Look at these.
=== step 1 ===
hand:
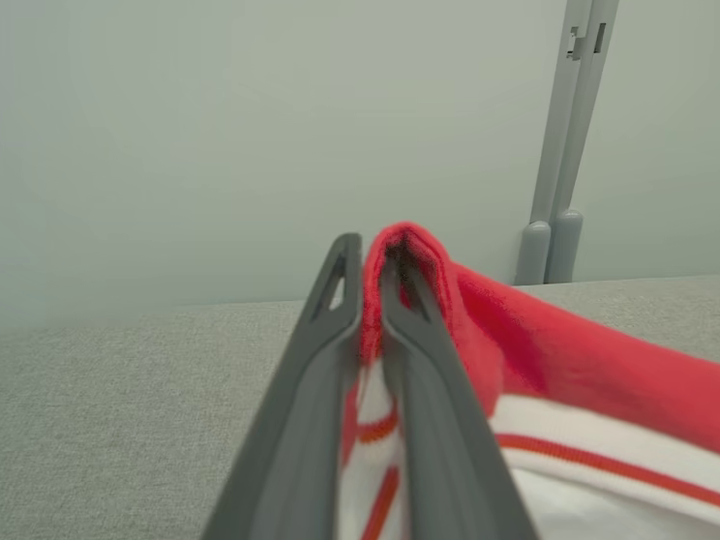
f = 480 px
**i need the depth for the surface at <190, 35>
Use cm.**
Somewhere near 46.8 cm.

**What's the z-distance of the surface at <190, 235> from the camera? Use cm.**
Maybe 61.8 cm.

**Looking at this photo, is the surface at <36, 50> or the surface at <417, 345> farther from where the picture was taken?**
The surface at <36, 50> lies farther out.

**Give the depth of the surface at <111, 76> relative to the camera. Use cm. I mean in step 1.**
Maybe 48.6 cm.

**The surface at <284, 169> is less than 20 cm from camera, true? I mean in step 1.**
nope

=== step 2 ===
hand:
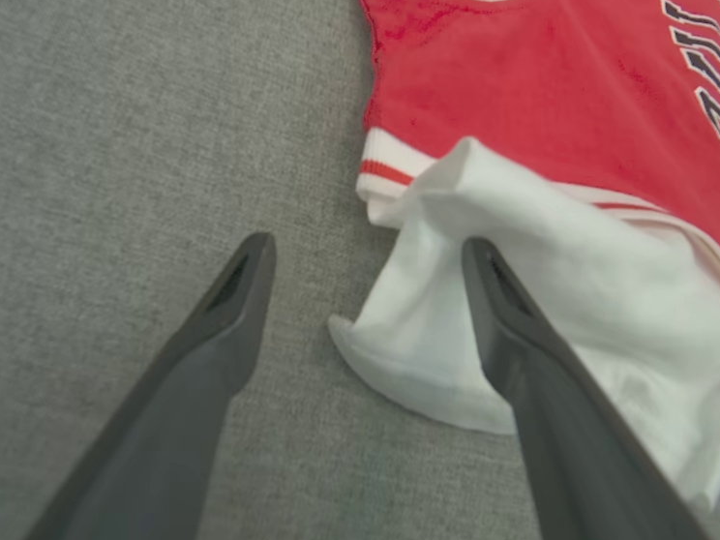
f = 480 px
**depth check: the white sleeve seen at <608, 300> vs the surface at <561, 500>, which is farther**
The white sleeve seen at <608, 300> is more distant.

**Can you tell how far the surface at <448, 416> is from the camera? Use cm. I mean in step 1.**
Roughly 6.5 cm from the viewpoint.

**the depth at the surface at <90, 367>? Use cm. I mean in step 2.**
I'd say 9.5 cm.

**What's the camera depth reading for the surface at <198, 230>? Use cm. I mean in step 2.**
The surface at <198, 230> sits about 10.5 cm away.

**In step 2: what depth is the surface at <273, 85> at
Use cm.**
Approximately 11.8 cm.

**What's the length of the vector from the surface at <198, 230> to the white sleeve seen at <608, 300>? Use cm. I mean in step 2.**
9.6 cm or so.

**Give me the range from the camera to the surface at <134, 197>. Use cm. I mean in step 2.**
Approximately 10.2 cm.

